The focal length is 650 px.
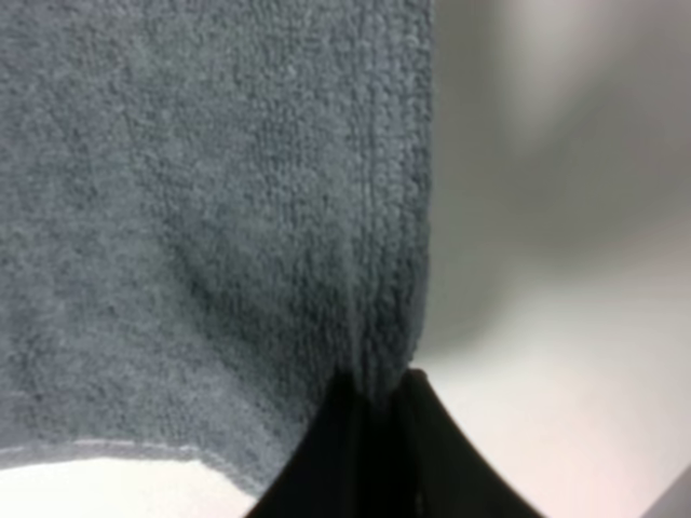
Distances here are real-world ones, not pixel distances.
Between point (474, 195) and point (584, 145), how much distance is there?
0.033 metres

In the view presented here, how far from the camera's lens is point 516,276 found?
0.191 m

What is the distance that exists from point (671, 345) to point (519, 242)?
0.060 meters

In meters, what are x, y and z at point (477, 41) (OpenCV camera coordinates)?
(0.035, -0.056, 0.173)

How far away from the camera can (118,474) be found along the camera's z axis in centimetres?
19.3

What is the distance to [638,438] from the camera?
0.209 meters

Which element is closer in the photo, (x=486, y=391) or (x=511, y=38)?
(x=511, y=38)

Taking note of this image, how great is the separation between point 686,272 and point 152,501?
172 mm

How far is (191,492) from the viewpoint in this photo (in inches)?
7.73

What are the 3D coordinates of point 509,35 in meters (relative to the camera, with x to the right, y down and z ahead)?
(0.043, -0.058, 0.173)

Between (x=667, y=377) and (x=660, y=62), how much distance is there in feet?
0.310

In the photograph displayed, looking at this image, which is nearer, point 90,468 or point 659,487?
point 90,468

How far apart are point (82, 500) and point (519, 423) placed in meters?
0.132

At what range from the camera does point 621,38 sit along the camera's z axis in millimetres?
176

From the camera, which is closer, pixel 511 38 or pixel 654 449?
pixel 511 38

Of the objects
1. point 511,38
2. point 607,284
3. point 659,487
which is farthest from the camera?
point 659,487

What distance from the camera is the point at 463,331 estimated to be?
193mm

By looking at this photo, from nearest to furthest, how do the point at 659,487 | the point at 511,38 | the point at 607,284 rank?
the point at 511,38, the point at 607,284, the point at 659,487

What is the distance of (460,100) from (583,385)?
9.5 centimetres

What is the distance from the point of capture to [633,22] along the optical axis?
0.576 feet

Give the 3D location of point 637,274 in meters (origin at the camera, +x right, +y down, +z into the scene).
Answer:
(0.086, 0.006, 0.195)

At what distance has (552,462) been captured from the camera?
0.208 meters

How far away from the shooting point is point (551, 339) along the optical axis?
7.77 inches
